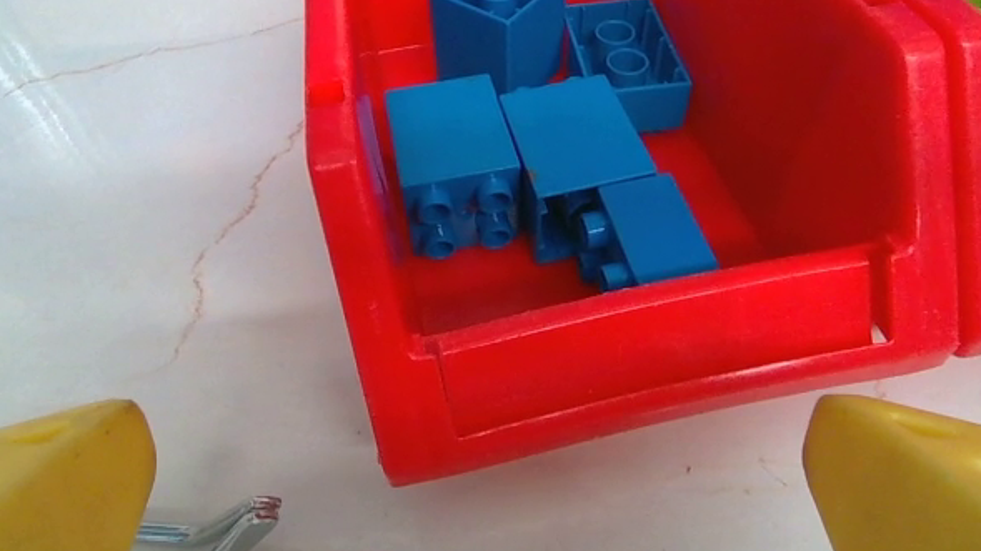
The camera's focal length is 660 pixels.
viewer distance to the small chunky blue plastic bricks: 7 in
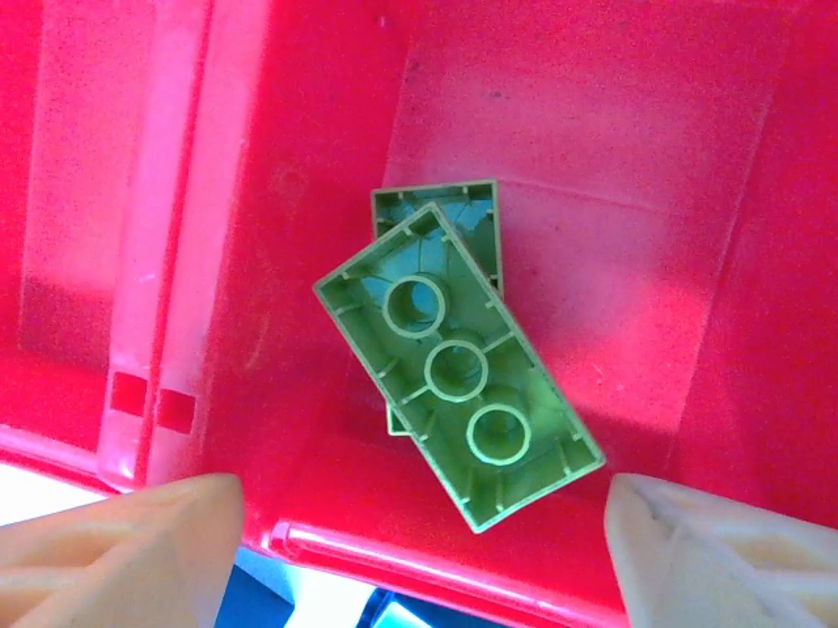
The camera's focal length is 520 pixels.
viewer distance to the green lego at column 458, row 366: 5 in
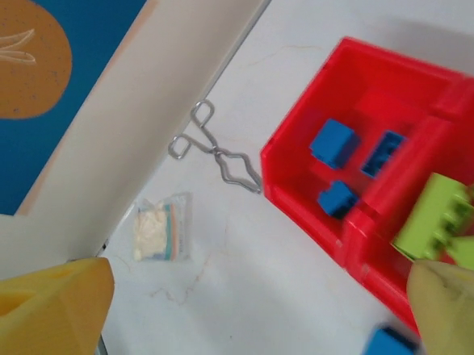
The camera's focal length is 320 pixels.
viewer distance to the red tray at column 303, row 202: 13 in
